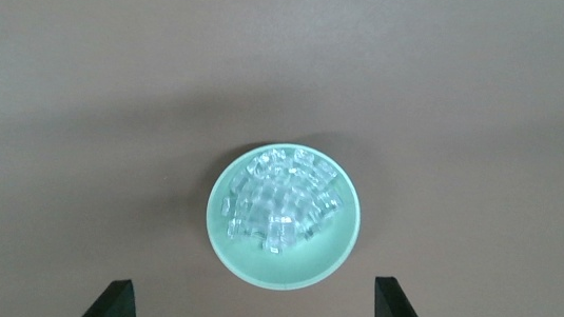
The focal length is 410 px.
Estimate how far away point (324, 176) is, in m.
0.366
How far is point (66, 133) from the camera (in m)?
0.391
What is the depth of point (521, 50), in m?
0.389
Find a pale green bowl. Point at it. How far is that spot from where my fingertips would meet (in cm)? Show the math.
Where the fingertips would meet: pixel (254, 285), depth: about 16.4 cm
Pale green bowl: pixel (306, 262), depth: about 38.3 cm
Ahead = object depth - fingertip depth = 38.3 - 16.4 = 21.9 cm
Right of the fingertips: about 3.4 cm
Down from the fingertips: about 5.8 cm
Distance = sqrt(ahead^2 + right^2 + down^2) = sqrt(21.9^2 + 3.4^2 + 5.8^2) = 22.9 cm
